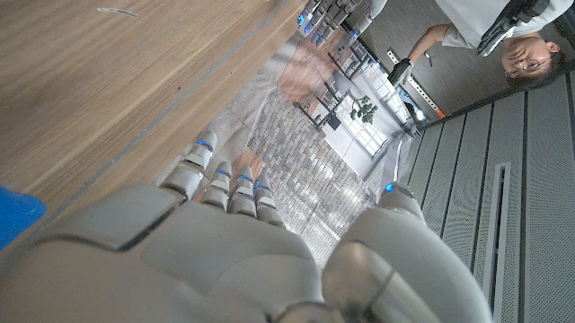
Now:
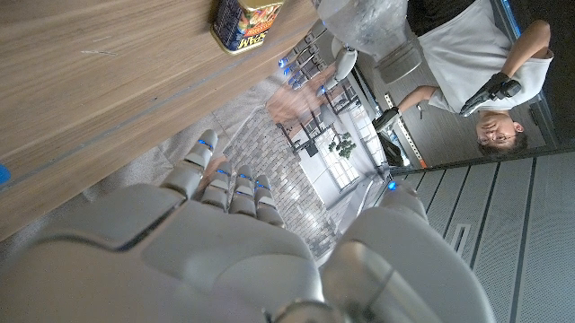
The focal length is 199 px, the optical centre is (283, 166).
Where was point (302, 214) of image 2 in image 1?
[340, 192]
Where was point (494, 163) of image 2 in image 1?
[520, 92]
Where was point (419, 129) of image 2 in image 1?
[430, 78]
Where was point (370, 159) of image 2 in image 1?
[394, 118]
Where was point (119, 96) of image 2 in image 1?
[144, 86]
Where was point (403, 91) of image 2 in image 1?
[407, 42]
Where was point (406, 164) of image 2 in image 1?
[421, 119]
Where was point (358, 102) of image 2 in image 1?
[369, 61]
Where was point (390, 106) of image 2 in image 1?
[395, 62]
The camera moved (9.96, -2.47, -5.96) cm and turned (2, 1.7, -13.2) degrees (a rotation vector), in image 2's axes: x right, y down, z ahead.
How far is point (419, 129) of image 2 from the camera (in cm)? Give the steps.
In image 1: (430, 78)
Lens distortion: small, but non-square pixels can throw off triangulation
Depth by eye ≈ 199.9 cm
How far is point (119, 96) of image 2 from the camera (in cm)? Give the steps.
In image 1: (144, 86)
Lens distortion: small, but non-square pixels can throw off triangulation
Depth by eye ≈ 32.3 cm
